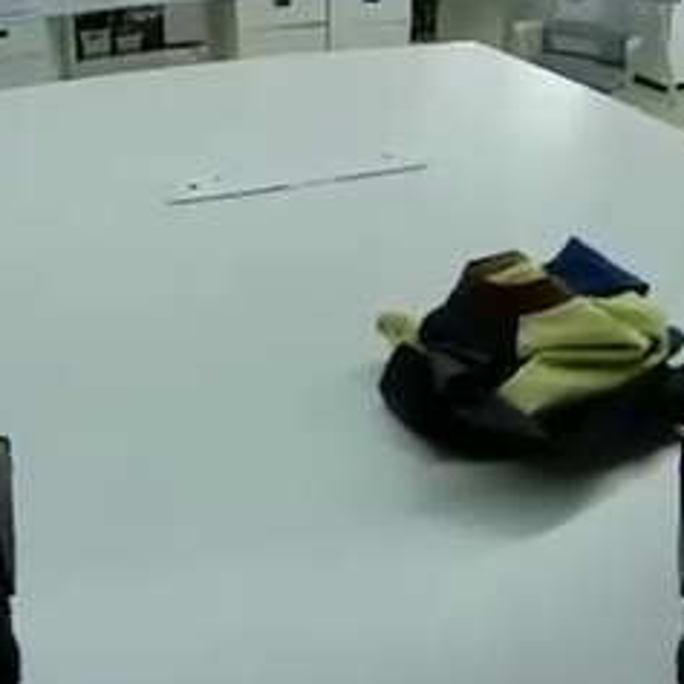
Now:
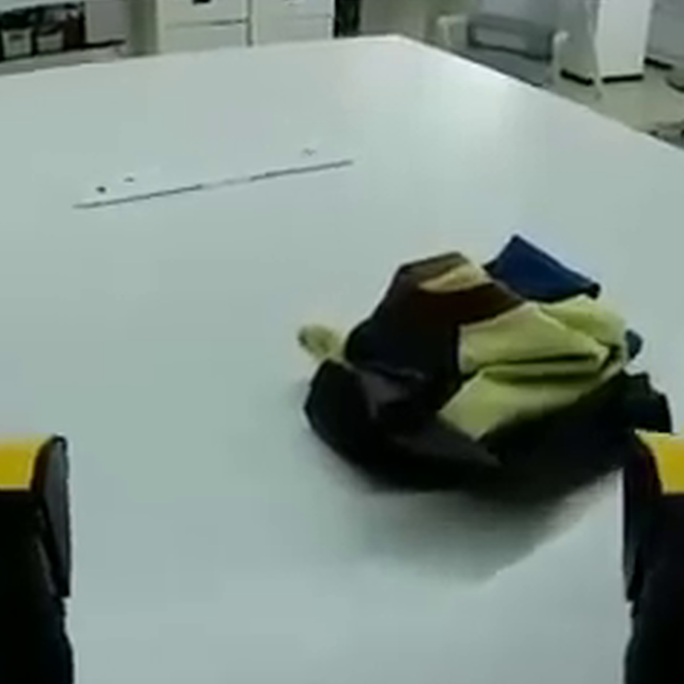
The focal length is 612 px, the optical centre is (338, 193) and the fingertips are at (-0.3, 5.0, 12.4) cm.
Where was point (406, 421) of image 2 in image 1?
[467, 395]
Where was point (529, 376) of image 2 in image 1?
[578, 361]
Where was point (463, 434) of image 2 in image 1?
[517, 410]
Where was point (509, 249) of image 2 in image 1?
[567, 250]
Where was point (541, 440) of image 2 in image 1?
[586, 418]
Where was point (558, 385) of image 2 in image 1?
[603, 370]
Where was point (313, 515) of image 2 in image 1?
[377, 481]
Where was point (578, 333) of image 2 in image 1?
[624, 325]
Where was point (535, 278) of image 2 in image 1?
[590, 276]
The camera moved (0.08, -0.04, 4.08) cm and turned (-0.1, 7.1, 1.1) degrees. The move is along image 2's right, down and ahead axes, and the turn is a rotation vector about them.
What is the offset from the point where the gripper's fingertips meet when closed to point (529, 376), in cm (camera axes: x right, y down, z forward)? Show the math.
Match in image 1: (578, 361)
Lens distortion: too large to triangulate
Depth by eye ≈ 27.5 cm
Right of the camera ≈ 9.2 cm
Down from the camera ≈ 8.8 cm
Offset = (right, down, depth) − fingertips = (9.2, 8.8, 27.5) − (-0.3, 5.0, 12.4) = (9.5, 3.8, 15.1) cm
Between the fingers? no
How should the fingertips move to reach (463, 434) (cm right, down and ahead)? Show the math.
Match in image 1: (517, 410)
Lens distortion: significant, but it mostly cancels in the depth
Corrected for the turn = (517, 410) rotated by (0.1, -7.1, -1.1) degrees = (441, 400)
Shift in y = 400 − 434 = -34 px
Pixels from centre = 400 − 193 = 207 px
Depth = (focal length × move down − pixels from centre × move ahead) / shift = (612 × (-0.04) − 207 × 4.08) / (-34) = (-24.48 − 844.56) / (-34) = -869.04 / (-34) = 25.6 cm
Right of the camera ≈ 5.6 cm
Down from the camera ≈ 10.8 cm
Offset = (right, down, depth) − fingertips = (5.6, 10.8, 25.6) − (-0.3, 5.0, 12.4) = (5.9, 5.8, 13.2) cm
Between the fingers? no
